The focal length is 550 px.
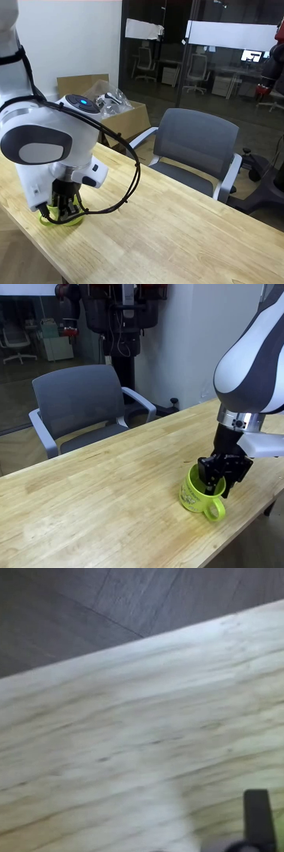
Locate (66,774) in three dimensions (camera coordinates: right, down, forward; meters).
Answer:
(-0.027, 0.024, 0.204)

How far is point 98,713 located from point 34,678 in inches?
0.96

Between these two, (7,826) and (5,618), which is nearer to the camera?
(7,826)

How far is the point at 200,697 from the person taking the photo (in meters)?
0.205

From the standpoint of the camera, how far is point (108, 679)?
0.202 metres

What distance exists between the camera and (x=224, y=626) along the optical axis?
204 mm

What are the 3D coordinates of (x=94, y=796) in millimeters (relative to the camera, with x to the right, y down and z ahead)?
(-17, 32, 206)

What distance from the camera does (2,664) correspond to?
2.915ft

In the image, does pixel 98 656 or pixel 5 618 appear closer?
pixel 98 656

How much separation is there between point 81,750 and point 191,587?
73.5 cm

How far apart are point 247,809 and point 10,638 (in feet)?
2.573

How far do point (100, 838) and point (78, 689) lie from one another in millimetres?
56

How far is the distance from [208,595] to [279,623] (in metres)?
0.716

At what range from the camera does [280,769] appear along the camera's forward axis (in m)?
0.211

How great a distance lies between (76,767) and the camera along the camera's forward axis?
204 mm

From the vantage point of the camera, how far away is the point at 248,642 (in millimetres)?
205

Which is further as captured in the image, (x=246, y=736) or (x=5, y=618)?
(x=5, y=618)

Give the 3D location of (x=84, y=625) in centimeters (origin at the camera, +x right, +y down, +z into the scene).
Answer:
(-8.5, -12.9, 89.4)

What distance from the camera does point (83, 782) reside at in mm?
205

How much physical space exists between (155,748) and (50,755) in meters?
0.037

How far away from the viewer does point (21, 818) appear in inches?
8.06
